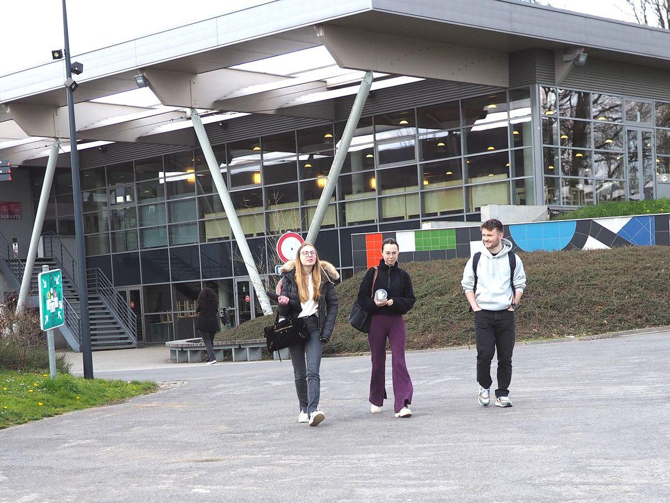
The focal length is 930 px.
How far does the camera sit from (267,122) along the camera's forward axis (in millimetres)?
32412

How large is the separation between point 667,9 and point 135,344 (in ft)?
81.0

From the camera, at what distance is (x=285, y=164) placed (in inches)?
1271

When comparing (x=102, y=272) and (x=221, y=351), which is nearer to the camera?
(x=221, y=351)

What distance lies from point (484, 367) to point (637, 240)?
559 inches

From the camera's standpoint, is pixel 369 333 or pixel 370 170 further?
pixel 370 170

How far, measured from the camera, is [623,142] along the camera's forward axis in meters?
28.3

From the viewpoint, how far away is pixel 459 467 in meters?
6.46

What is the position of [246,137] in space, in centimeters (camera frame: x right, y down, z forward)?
(-315, -403, 3316)

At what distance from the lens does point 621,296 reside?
19.1 m

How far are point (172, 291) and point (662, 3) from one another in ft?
74.2

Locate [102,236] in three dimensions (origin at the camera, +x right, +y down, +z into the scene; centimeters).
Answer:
(-969, -62, 3893)

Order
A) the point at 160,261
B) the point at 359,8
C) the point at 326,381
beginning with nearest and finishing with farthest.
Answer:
the point at 326,381 → the point at 359,8 → the point at 160,261

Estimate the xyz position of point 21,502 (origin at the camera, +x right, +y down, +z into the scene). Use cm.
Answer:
(-211, 169, 630)

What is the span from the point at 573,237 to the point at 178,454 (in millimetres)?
16638

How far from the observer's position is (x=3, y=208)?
129 feet

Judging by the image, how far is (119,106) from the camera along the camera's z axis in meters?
30.1

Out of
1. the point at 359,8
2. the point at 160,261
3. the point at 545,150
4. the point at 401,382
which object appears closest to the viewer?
the point at 401,382

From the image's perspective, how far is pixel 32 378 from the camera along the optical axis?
1393cm

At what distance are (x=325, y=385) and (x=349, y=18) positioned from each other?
11.0 meters

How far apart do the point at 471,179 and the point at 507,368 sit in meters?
18.8

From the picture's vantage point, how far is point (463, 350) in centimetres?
1829

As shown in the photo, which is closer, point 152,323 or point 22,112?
point 22,112
